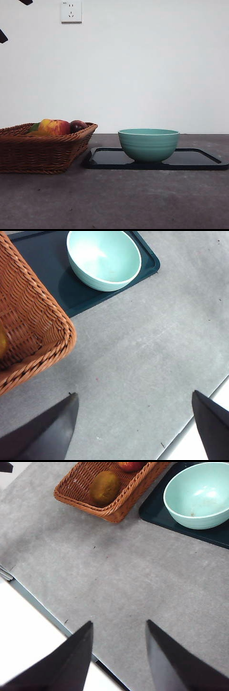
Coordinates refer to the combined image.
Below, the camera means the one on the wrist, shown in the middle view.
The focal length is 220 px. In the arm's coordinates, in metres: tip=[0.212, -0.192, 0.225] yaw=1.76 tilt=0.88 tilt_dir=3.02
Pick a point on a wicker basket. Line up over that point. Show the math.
Wicker basket: at (28, 317)
Where the gripper would land: (85, 431)
Gap right in the picture ~ -0.097 m
Gap up in the picture ~ 0.141 m
Picture right, in the arm's axes = (cos(yaw), sin(yaw)) = (cos(1.76), sin(1.76)) = (-0.188, 0.982)
Picture up, in the arm's axes = (-sin(yaw), cos(yaw)) = (-0.982, -0.188)
Move = gap right * picture right + gap up * picture up = -0.097 * (-0.188, 0.982) + 0.141 * (-0.982, -0.188) = (-0.120, -0.122) m
New position = tip + move = (0.212, -0.192) + (-0.120, -0.122) = (0.092, -0.314) m
Distance to move = sqrt((-0.120)**2 + (-0.122)**2) = 0.171 m
Lined up before the move (within 0.02 m)? 0.171 >= 0.02, so no
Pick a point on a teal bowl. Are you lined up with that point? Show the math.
Teal bowl: at (105, 258)
Where the gripper would land: (85, 431)
Gap right in the picture ~ 0.002 m
Gap up in the picture ~ 0.295 m
Picture right, in the arm's axes = (cos(yaw), sin(yaw)) = (cos(1.76), sin(1.76)) = (-0.188, 0.982)
Picture up, in the arm's axes = (-sin(yaw), cos(yaw)) = (-0.982, -0.188)
Move = gap right * picture right + gap up * picture up = 0.002 * (-0.188, 0.982) + 0.295 * (-0.982, -0.188) = (-0.290, -0.053) m
New position = tip + move = (0.212, -0.192) + (-0.290, -0.053) = (-0.078, -0.245) m
Distance to move = sqrt((-0.290)**2 + (-0.053)**2) = 0.295 m
Lined up (within 0.02 m)? 0.295 >= 0.02, so no
